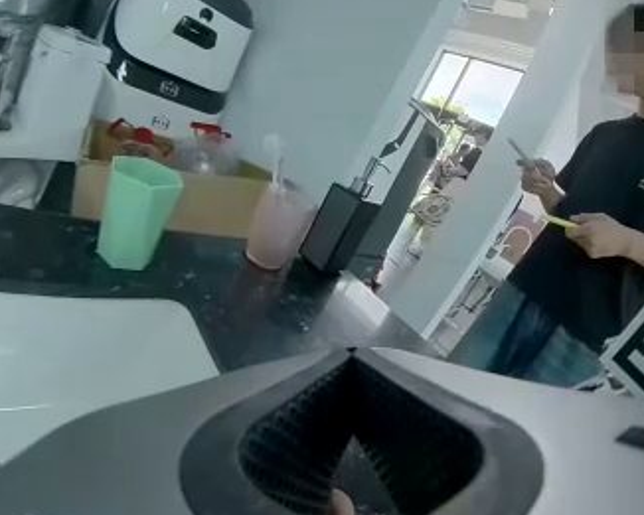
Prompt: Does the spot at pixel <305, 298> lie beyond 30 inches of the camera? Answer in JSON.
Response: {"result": false}

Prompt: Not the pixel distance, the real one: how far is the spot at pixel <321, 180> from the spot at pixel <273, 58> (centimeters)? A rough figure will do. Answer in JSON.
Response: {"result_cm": 65}

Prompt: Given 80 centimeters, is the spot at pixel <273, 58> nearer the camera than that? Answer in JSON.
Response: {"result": false}

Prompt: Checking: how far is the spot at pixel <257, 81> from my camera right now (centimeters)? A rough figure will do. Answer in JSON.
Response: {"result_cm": 111}

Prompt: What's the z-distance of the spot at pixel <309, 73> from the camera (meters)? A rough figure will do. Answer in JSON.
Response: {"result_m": 0.91}

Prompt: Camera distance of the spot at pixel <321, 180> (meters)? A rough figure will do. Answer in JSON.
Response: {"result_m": 0.85}

